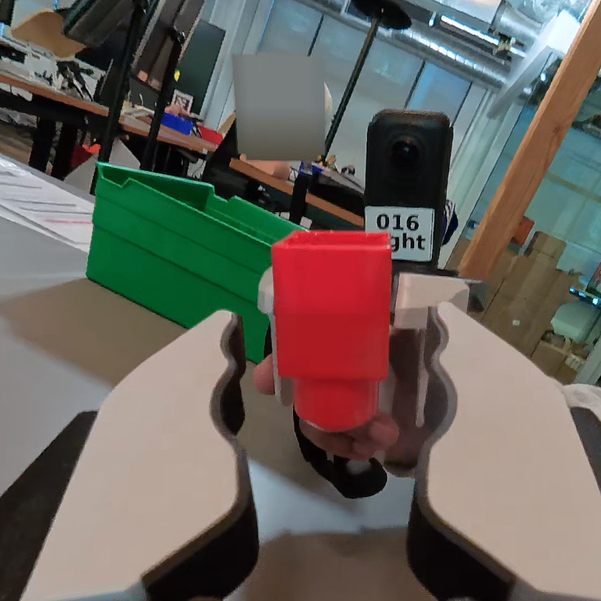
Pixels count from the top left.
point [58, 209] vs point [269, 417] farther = Point [58, 209]
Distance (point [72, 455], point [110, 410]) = 1.1 centimetres
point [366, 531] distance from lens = 27.4 centimetres
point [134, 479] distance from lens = 7.7 centimetres
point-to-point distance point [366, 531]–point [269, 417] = 11.4 centimetres
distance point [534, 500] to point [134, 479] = 6.1 centimetres
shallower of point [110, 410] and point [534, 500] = Point [534, 500]
